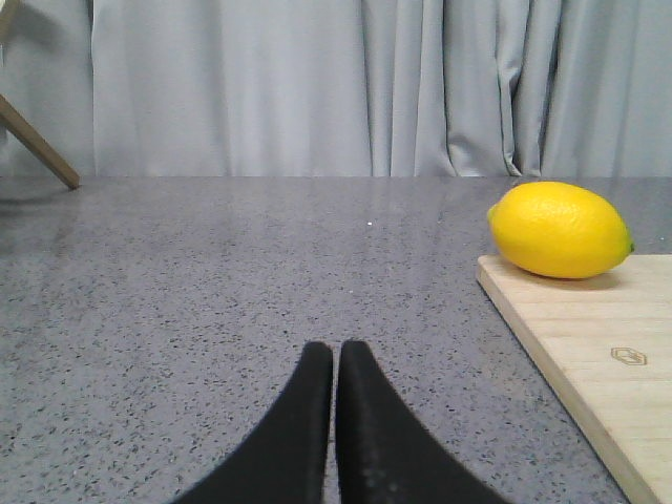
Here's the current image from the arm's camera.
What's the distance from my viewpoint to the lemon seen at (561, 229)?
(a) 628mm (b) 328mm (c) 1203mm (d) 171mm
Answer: b
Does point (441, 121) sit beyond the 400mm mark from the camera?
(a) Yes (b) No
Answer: a
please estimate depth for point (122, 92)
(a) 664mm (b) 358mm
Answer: a
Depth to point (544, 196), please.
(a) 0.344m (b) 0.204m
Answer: a
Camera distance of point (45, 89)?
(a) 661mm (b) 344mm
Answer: a
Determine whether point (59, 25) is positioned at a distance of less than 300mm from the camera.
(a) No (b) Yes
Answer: a
